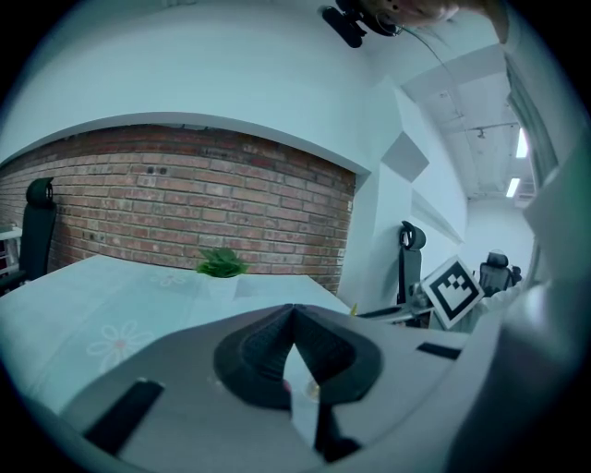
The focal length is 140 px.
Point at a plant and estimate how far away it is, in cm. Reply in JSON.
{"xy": [223, 263], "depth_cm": 35.9}
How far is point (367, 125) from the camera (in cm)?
67.1
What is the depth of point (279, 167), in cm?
65.1
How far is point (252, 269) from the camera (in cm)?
66.3
